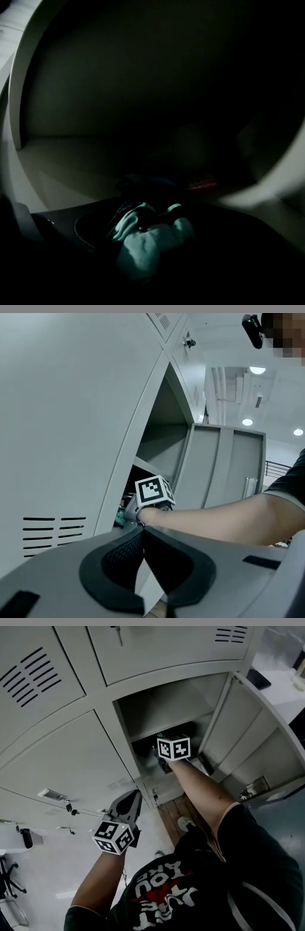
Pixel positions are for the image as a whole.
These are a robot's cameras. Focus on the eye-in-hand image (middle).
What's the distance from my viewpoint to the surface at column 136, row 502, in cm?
I'd say 24.1 cm.
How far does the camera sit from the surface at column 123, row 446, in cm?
The depth is 14.1 cm.
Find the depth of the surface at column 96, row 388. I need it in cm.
Around 9.4 cm.
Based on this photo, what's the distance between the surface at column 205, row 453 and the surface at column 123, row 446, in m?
I get 0.321 m.
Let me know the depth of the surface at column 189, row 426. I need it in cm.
42.1 cm.
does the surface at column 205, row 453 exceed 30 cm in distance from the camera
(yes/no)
yes
